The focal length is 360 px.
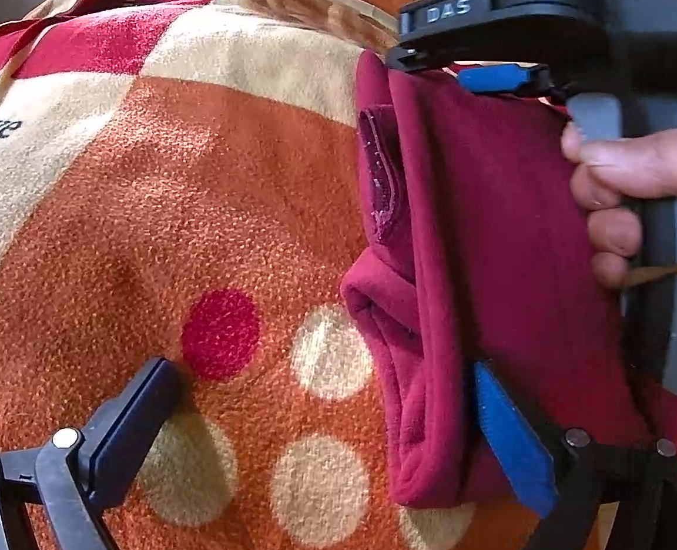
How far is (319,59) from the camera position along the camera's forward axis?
7.12 inches

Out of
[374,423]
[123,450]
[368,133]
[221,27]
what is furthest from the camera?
[221,27]

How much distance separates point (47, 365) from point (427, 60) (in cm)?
19.9

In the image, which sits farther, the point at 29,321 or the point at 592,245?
the point at 592,245

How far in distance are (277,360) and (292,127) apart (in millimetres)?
112

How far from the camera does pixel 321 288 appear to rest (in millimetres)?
140

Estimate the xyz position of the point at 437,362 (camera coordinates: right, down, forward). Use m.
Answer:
(0.030, 0.026, 0.104)

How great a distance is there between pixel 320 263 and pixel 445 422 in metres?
0.08

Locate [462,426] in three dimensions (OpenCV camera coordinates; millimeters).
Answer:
(37, 45, 96)

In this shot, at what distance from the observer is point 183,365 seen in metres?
0.11

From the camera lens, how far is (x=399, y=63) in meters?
0.17

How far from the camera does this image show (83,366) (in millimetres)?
92

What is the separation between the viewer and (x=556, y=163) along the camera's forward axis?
151mm

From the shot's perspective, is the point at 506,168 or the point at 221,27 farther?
the point at 221,27

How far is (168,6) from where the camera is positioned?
181 mm

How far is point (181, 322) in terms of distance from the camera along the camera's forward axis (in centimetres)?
11.5

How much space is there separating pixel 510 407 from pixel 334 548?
2.64 inches

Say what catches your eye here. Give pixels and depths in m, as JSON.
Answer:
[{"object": "maroon garment", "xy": [500, 244], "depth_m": 0.131}, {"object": "patterned blanket", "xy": [160, 226], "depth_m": 0.125}]
